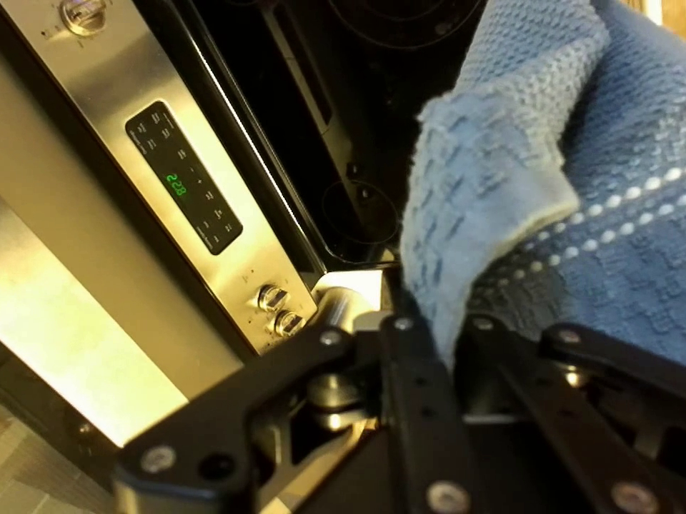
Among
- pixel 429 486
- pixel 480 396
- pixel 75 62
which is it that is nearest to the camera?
pixel 429 486

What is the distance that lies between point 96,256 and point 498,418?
0.78 meters

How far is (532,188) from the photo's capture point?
0.13m

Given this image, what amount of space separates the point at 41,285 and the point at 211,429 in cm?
29.4

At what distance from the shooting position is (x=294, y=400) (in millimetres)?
110

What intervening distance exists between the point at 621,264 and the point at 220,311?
79.5cm

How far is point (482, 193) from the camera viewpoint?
0.13 metres

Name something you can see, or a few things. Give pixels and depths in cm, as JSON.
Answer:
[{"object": "blue towel", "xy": [632, 214], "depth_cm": 14.4}]

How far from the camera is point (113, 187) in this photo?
749mm

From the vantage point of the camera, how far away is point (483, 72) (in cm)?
15.8

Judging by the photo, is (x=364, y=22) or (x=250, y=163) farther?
(x=250, y=163)

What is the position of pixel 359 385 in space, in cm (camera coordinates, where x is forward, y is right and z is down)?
(12.3, 0.4, 3.0)

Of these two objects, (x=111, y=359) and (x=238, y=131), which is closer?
(x=111, y=359)

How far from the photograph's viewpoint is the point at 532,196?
0.13 m

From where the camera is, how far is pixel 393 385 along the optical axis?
0.328 feet

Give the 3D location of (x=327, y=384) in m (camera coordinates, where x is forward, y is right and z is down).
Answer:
(0.119, -0.004, 0.029)

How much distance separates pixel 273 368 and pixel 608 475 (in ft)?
0.21

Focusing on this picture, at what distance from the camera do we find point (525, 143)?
0.446 feet
